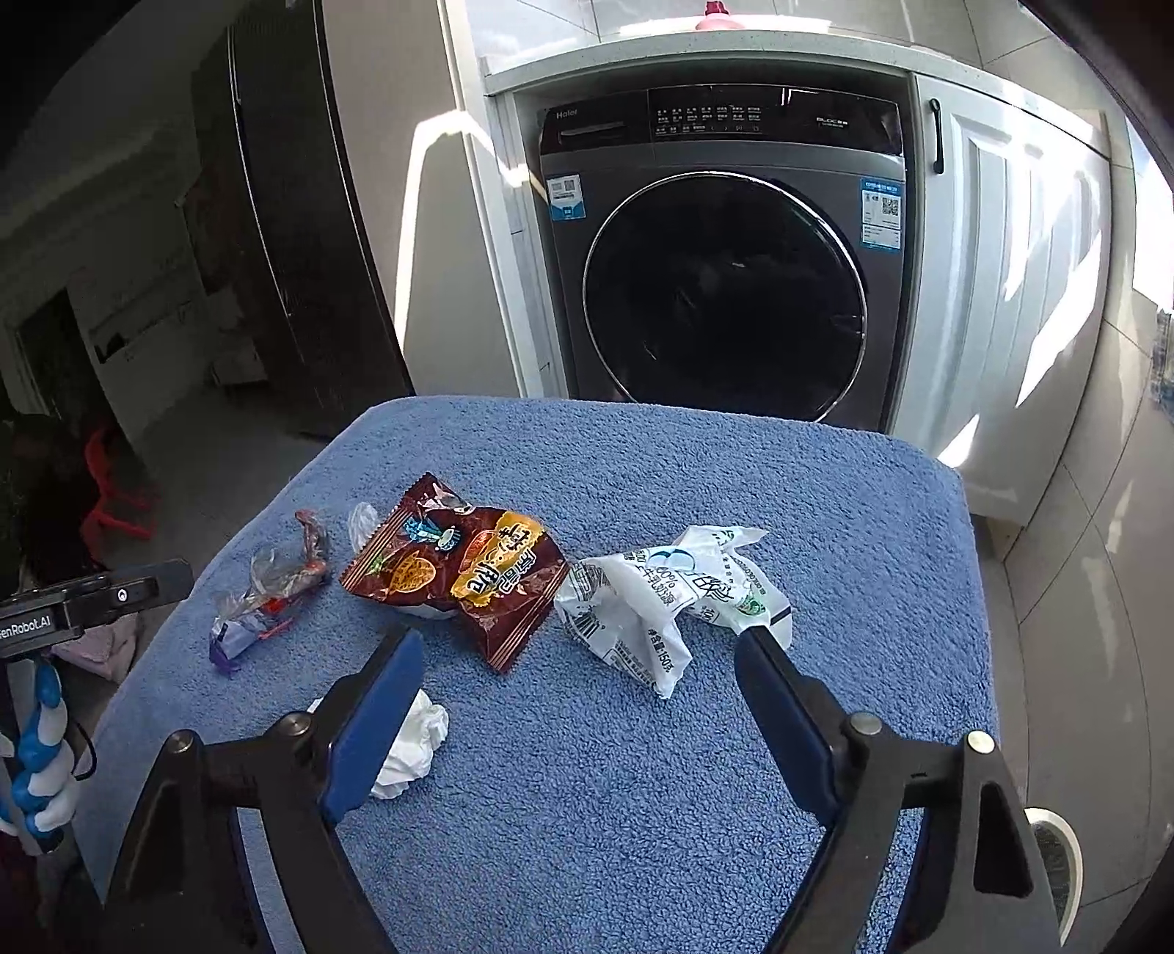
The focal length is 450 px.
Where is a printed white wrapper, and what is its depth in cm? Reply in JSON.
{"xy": [621, 604], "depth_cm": 19.8}
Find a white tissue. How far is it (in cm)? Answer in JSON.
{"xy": [425, 726], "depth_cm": 17.6}
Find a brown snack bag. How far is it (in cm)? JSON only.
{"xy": [491, 564], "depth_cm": 22.2}
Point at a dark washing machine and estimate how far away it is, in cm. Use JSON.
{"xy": [727, 227], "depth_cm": 54.4}
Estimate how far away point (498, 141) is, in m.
0.596
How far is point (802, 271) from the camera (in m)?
0.535
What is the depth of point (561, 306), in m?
0.799
